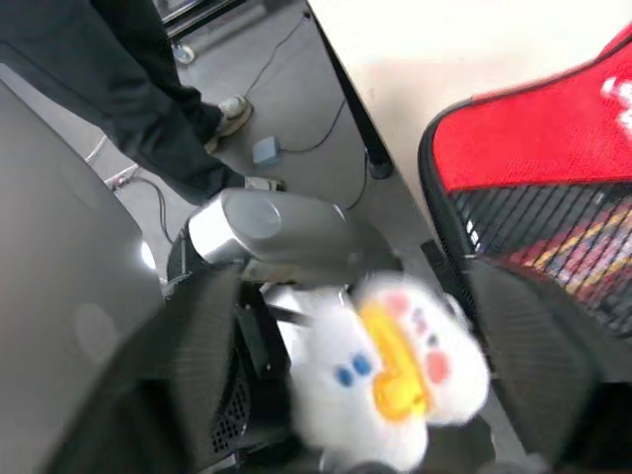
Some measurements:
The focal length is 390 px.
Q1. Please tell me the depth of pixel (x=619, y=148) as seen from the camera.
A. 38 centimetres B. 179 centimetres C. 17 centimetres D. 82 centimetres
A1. C

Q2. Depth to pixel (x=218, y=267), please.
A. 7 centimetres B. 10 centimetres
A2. B

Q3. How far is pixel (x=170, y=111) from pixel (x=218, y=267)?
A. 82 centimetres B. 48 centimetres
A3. A

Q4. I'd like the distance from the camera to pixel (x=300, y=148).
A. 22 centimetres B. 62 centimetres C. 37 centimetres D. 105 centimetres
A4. D

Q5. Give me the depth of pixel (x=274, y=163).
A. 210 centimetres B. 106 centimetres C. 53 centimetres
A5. B

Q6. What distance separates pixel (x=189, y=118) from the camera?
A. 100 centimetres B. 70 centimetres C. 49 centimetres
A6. A

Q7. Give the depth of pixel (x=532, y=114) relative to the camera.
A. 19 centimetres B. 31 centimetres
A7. A

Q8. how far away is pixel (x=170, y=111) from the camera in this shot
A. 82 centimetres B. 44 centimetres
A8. A

